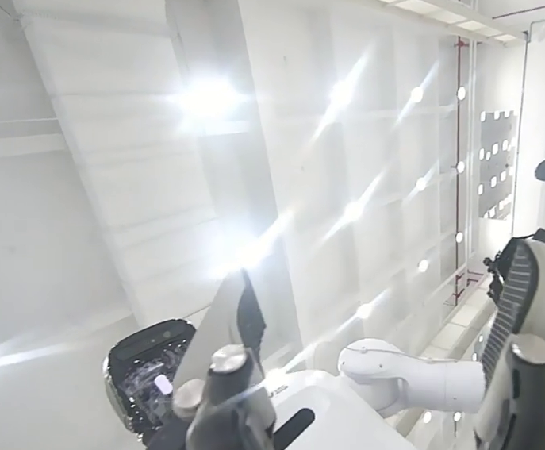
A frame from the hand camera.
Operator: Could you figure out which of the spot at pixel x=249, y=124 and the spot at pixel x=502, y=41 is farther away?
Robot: That's the spot at pixel x=502, y=41.
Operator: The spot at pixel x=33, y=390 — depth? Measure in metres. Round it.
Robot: Around 4.3 m.
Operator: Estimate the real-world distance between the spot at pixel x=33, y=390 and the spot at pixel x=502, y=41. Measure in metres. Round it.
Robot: ~8.5 m
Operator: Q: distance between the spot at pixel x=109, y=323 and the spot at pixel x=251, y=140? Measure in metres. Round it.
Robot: ~2.8 m
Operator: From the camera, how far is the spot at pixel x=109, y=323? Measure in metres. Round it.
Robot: About 4.8 m.
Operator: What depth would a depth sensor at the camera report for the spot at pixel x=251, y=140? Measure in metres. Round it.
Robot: Roughly 5.0 m from the viewpoint.
